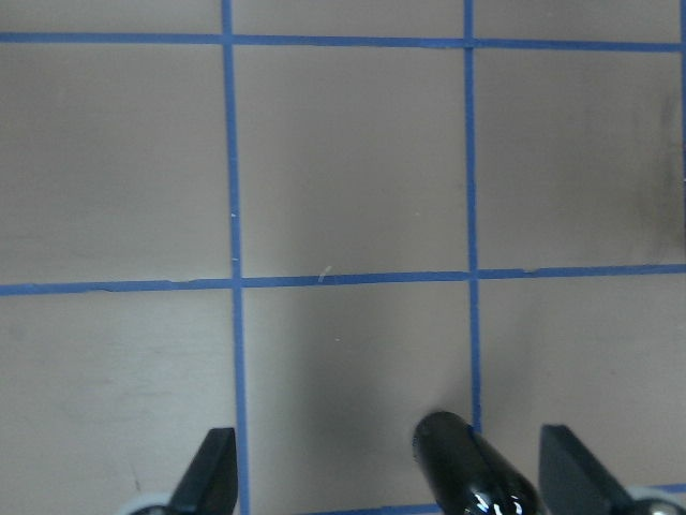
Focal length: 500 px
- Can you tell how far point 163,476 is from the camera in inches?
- About 19.2 inches.
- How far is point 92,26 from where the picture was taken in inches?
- About 18.7 inches.
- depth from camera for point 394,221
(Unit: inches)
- About 19.9 inches.
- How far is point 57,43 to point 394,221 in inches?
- About 14.5 inches.
